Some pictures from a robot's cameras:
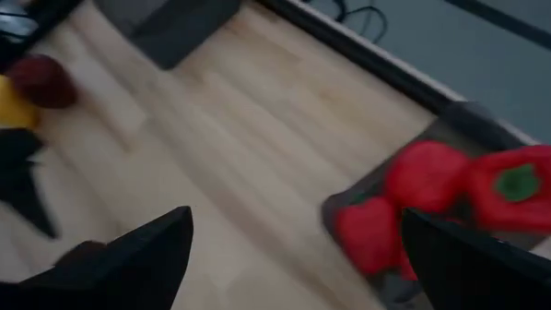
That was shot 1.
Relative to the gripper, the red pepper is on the right.
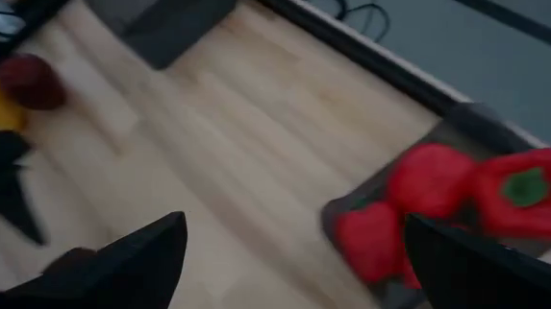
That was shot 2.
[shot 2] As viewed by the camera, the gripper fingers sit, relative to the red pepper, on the left.
